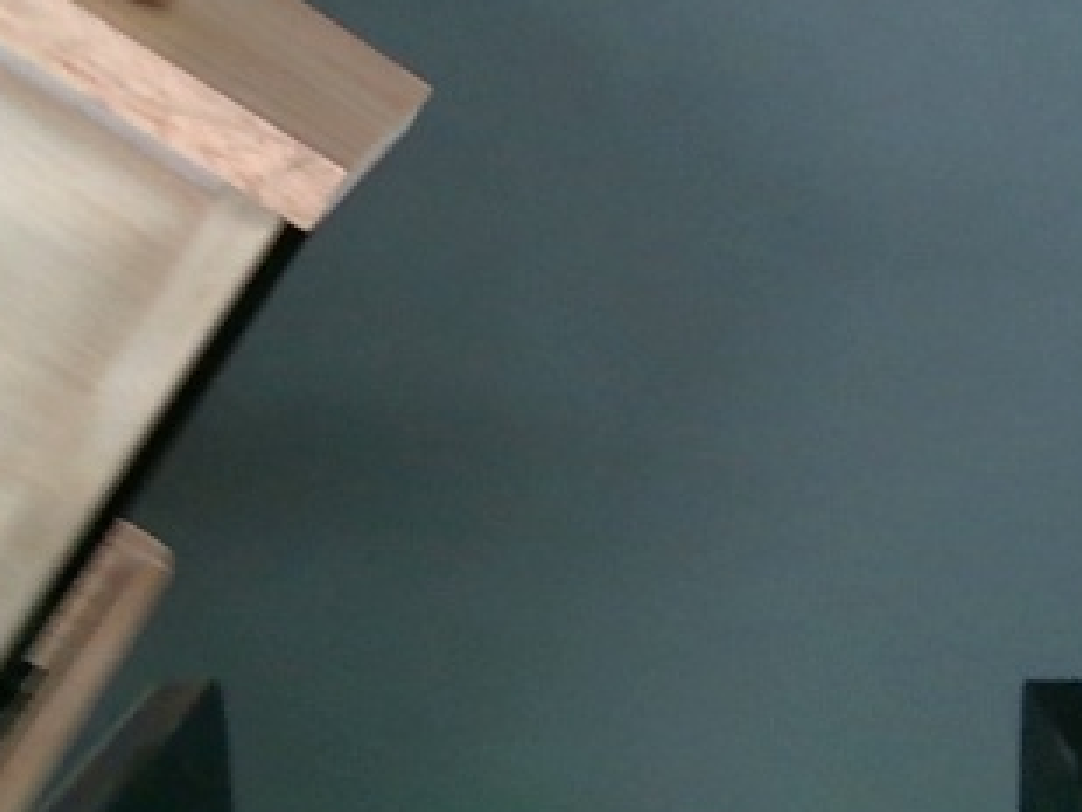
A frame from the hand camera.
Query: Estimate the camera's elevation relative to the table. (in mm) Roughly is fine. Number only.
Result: 562
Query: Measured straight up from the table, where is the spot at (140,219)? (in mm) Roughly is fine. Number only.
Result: 231
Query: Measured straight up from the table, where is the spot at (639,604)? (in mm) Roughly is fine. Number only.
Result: 0
